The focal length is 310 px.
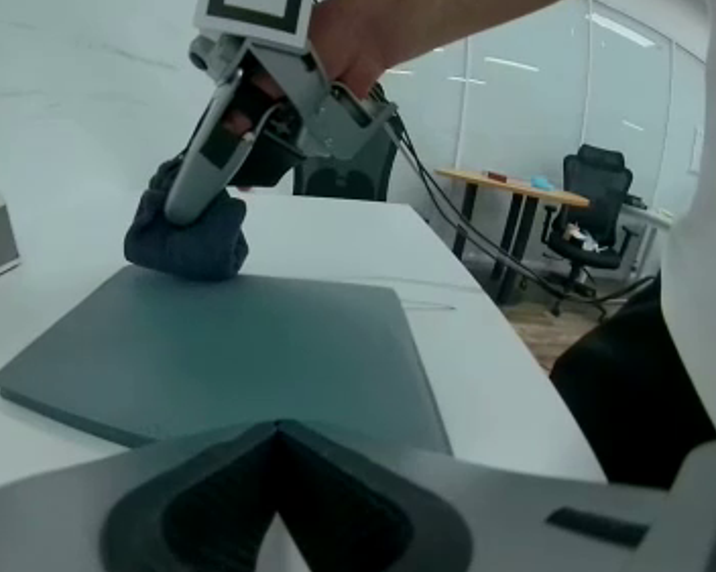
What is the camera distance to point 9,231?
6.77 inches

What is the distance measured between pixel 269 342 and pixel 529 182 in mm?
2377

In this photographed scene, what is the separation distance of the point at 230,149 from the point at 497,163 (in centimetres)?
230.1

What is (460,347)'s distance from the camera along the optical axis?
0.619 feet

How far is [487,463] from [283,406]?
0.09 metres

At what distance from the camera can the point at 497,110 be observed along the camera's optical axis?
1.91m

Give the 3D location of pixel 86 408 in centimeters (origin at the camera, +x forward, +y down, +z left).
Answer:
(9.1, 5.4, 10.9)

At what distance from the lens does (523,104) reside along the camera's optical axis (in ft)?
6.22

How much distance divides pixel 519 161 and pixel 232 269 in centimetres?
239.8

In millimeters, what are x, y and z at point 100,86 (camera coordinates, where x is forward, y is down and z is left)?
(344, -355, 421)

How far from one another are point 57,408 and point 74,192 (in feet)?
1.54

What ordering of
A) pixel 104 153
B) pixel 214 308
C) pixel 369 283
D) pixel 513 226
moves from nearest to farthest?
pixel 214 308 → pixel 369 283 → pixel 104 153 → pixel 513 226

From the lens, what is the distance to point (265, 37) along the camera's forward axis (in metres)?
0.13

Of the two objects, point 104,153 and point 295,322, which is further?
point 104,153

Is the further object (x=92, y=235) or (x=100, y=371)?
(x=92, y=235)

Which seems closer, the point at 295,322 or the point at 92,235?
the point at 295,322

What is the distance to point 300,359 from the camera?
148 mm

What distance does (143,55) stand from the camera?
0.43 meters

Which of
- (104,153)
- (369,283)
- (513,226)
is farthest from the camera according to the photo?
(513,226)

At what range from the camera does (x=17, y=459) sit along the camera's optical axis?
2.51 inches

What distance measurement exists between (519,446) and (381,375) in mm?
71

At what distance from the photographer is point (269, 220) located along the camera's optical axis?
375 millimetres

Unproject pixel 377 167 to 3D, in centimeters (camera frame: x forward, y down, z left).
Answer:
(121.5, -47.4, -9.1)
